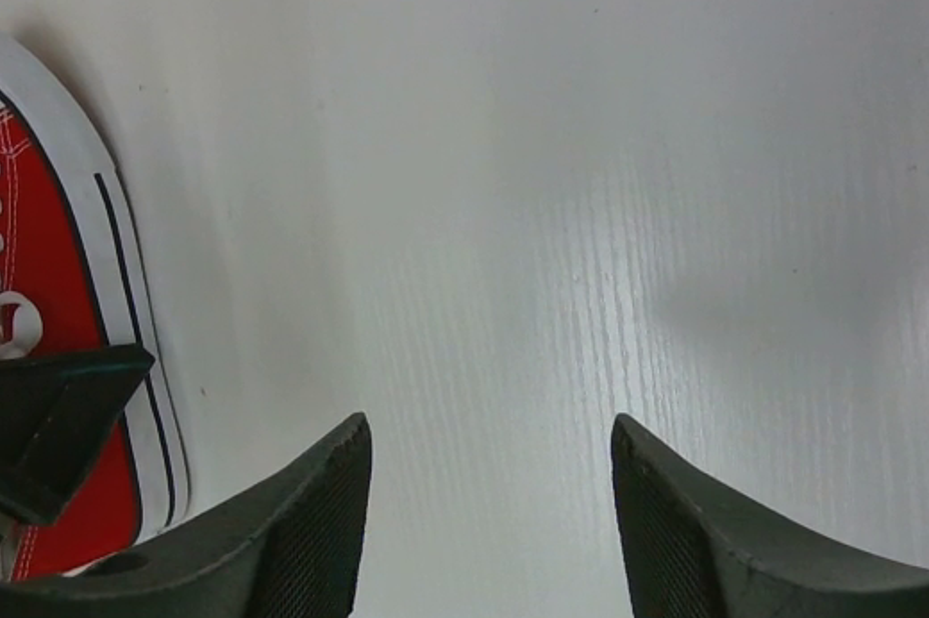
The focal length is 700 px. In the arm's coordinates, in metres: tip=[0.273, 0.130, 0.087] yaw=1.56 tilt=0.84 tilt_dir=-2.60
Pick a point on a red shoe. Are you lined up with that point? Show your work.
Red shoe: pixel (45, 268)
Spot straight below the gripper: (617, 360)
Error right in the picture: about -0.243 m
Error up in the picture: about 0.023 m
Picture right, in the arm's axes = (cos(yaw), sin(yaw)) = (cos(1.56), sin(1.56)) = (0.011, 1.000)
Picture up, in the arm's axes = (-sin(yaw), cos(yaw)) = (-1.000, 0.011)
Move = error right * picture right + error up * picture up = -0.243 * (0.011, 1.000) + 0.023 * (-1.000, 0.011) = (-0.026, -0.243) m
Target = tip + move = (0.273, 0.130) + (-0.026, -0.243) = (0.247, -0.113) m
Length of the move = sqrt((-0.026)^2 + (-0.243)^2) = 0.244 m
Lined up (within 0.02 m)? 0.244 >= 0.02, so no
